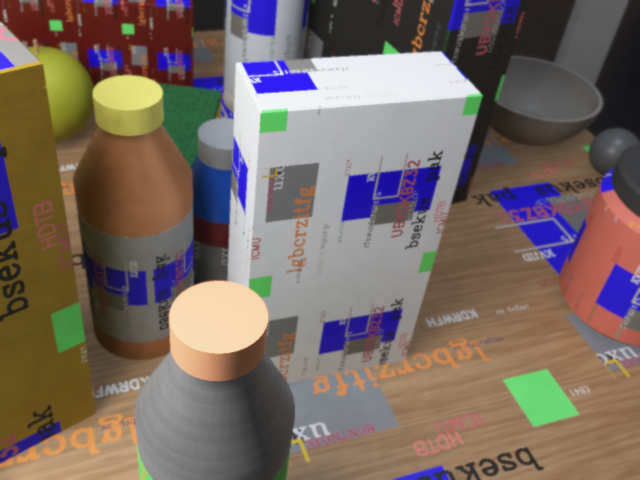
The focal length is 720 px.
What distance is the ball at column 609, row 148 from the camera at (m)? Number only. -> 0.565
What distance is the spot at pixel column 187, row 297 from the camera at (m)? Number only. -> 0.226
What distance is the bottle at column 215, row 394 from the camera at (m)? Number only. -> 0.224
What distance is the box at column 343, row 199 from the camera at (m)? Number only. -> 0.319
